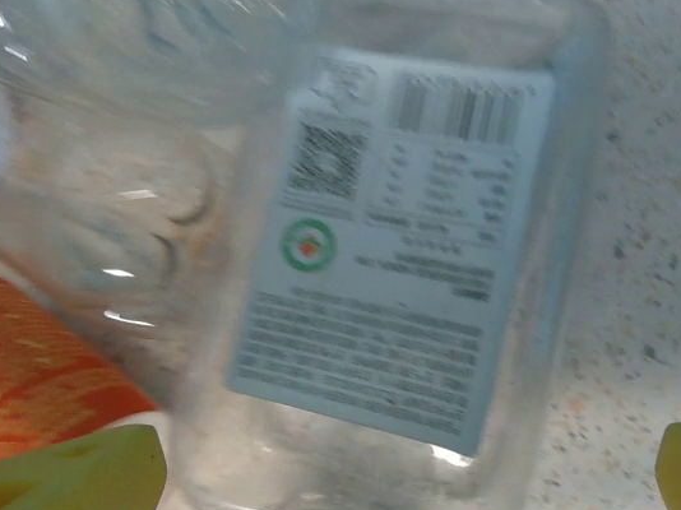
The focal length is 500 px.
> Which sideways nudge to the pale blue label @ (399, 236) is the risky one with the orange-red labelled bottle @ (42, 376) nearby, right or left from the camera's view?
Options: left | right
left
> The orange-red labelled bottle @ (42, 376) never gets reached by a sideways scan starting at the image centre if the scan goes which way, right or left?
Options: right | left
right
